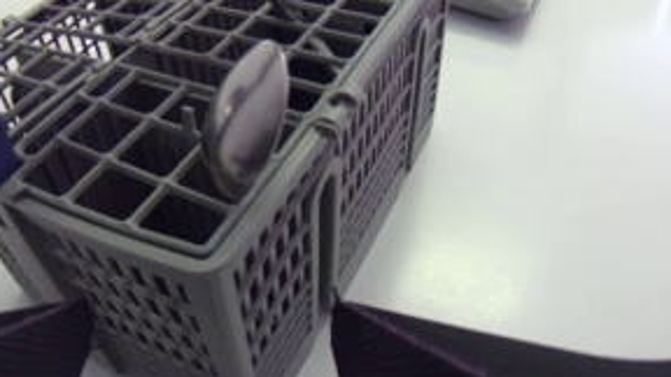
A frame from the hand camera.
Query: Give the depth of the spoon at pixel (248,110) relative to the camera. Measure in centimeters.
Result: Maybe 10.8 cm.
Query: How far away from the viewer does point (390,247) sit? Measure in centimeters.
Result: The depth is 25.5 cm.
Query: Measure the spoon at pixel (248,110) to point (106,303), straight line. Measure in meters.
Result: approx 0.074 m
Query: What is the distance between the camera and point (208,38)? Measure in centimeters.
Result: Point (208,38) sits about 16.2 cm away.
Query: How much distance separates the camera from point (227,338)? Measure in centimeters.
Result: Approximately 12.5 cm.
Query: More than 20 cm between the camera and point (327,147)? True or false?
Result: False.
